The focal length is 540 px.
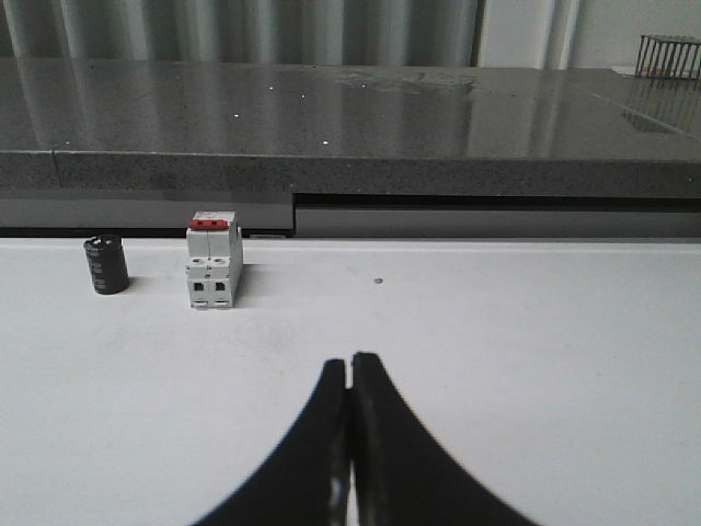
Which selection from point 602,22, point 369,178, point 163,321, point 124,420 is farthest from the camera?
point 602,22

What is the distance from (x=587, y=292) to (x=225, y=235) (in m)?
0.335

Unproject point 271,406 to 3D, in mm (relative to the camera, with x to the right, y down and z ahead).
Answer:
(-51, 104, 362)

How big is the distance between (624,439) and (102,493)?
314mm

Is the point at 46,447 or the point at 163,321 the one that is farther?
the point at 163,321

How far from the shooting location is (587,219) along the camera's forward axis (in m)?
0.604

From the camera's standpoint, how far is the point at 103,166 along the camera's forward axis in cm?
52.2

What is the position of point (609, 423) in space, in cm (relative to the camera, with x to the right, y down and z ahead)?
(17.2, 11.4, 35.7)

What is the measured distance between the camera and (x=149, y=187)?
0.532 metres

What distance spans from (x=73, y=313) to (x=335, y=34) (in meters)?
0.916

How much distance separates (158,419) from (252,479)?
12.15 inches

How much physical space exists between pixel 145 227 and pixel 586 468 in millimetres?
461

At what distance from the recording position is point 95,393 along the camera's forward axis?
36.8 cm

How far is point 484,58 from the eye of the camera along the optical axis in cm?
117.5

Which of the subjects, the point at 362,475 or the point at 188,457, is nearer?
the point at 362,475

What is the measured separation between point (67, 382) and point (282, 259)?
0.748 feet

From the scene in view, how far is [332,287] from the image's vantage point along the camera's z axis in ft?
1.646

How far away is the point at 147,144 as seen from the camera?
0.550 meters

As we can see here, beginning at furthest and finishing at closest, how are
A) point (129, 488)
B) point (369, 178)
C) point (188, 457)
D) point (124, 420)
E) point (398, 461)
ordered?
point (369, 178) → point (124, 420) → point (188, 457) → point (129, 488) → point (398, 461)

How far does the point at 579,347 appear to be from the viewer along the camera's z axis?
43.0cm

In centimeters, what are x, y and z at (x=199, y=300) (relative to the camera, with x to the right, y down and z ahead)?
(-12.4, 4.3, 45.7)

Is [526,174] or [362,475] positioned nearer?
[362,475]

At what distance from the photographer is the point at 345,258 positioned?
553 millimetres
